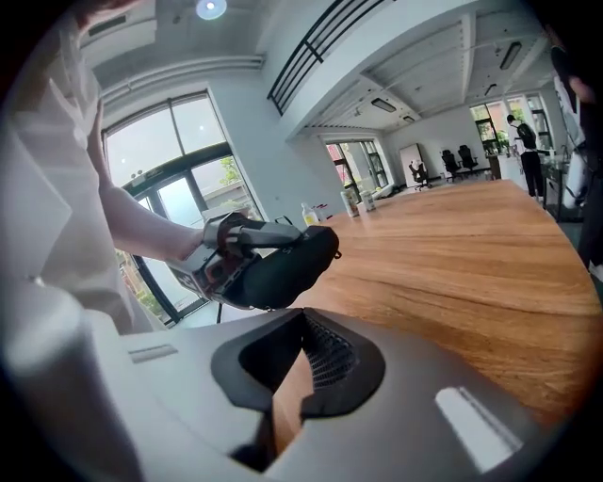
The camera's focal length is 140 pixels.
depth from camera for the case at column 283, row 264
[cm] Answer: 14.7
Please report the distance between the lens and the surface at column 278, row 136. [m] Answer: 2.655
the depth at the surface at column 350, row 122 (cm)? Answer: 316.2
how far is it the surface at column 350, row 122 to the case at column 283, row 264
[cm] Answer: 458.5
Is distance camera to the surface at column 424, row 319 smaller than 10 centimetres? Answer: no
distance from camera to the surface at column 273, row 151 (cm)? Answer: 263.6
